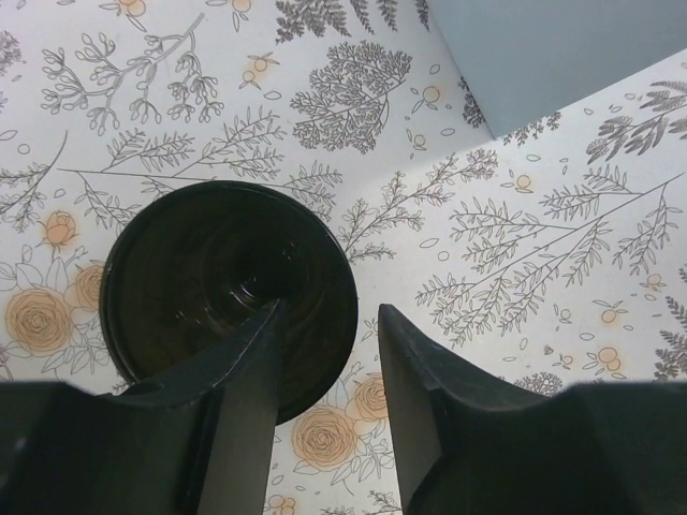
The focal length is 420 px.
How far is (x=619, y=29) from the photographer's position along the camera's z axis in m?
0.12

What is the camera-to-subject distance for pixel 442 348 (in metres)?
0.10

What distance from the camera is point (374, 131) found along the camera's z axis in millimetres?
235

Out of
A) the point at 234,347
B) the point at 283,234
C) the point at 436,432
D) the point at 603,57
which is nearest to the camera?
the point at 436,432

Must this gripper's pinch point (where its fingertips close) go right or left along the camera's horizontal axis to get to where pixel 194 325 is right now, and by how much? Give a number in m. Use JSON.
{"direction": "left", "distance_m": 0.058}

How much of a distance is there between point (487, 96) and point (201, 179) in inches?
6.36

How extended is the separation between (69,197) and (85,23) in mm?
96

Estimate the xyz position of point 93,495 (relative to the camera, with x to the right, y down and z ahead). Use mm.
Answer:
(-22, 21, 38)

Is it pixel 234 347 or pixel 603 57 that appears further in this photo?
pixel 603 57

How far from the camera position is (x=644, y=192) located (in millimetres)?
241

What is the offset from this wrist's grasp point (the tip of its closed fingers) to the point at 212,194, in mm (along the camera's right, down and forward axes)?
(-44, -42, 4)

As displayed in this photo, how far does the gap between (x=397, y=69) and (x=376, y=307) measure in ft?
0.44

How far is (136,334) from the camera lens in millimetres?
155

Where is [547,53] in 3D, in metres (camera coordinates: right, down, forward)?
(0.079, -0.077, 0.154)

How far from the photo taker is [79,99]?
231 millimetres

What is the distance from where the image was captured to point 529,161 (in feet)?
0.78

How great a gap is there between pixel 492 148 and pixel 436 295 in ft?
0.29

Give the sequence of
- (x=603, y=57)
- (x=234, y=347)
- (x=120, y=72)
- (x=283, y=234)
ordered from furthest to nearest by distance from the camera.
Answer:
(x=120, y=72), (x=283, y=234), (x=603, y=57), (x=234, y=347)

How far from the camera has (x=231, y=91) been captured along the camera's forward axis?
0.760 ft

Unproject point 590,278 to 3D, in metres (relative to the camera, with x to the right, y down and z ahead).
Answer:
(0.151, 0.010, 0.247)

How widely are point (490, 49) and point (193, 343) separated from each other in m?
0.18

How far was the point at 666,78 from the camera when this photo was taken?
0.23 metres

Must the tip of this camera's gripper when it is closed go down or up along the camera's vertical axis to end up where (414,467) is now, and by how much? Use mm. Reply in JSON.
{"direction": "down", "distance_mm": 22}

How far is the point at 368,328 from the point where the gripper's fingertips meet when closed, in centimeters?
10.3

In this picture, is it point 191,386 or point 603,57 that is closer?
point 191,386

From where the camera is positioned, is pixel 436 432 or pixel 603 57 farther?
pixel 603 57

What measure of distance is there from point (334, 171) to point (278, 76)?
0.06 metres
